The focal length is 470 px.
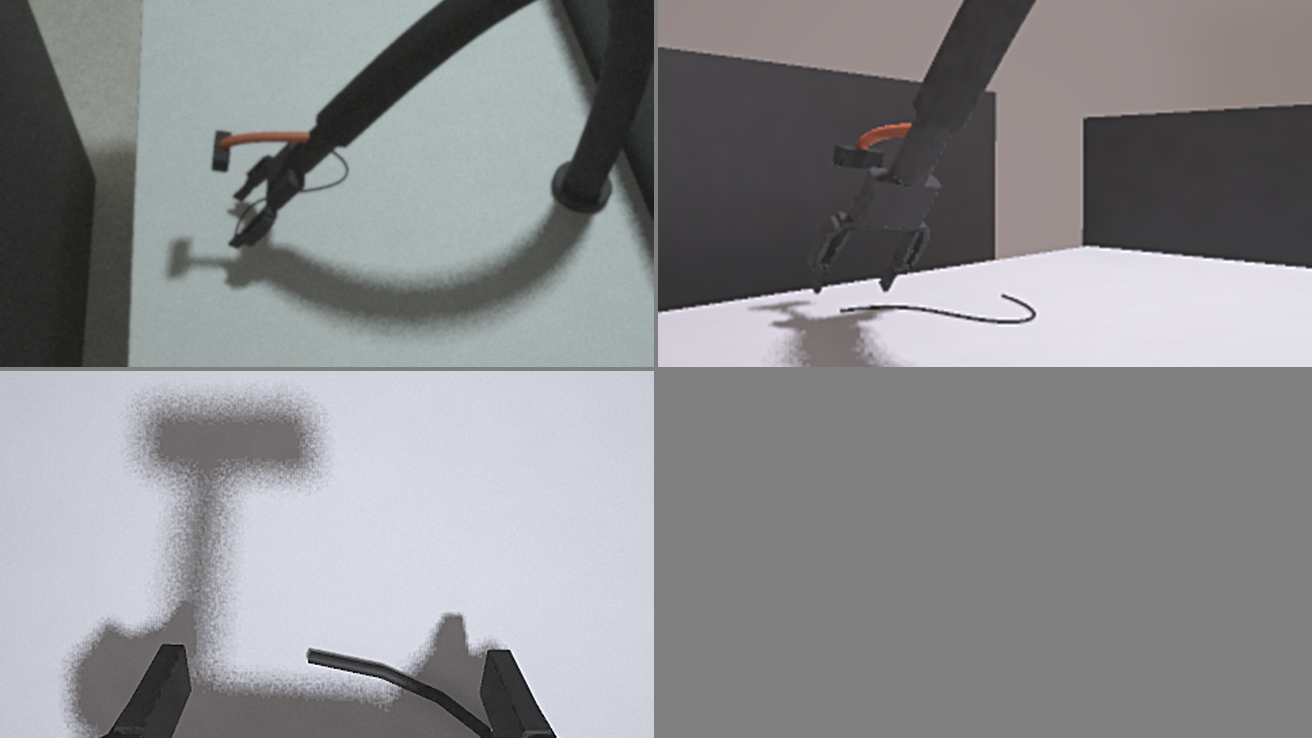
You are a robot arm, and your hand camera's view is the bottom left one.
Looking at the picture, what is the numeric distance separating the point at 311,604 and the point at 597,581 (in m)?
0.10

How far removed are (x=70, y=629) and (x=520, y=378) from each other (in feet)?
0.61

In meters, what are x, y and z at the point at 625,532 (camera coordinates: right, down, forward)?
(0.101, -0.007, 0.152)

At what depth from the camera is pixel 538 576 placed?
0.504 ft

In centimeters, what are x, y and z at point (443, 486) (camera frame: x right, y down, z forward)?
(4.1, -2.4, 16.3)

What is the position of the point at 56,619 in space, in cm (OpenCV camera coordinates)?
(-9.6, 2.3, 17.3)

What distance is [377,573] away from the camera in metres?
0.16

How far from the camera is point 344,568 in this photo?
0.16 meters

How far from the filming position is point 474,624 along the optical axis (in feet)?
0.51

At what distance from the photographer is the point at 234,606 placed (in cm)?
16.6

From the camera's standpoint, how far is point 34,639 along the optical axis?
17.3 centimetres

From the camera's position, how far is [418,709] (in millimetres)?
152

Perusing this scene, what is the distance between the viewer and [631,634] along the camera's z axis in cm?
14.7

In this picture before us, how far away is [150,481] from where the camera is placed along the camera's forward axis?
17.8 centimetres
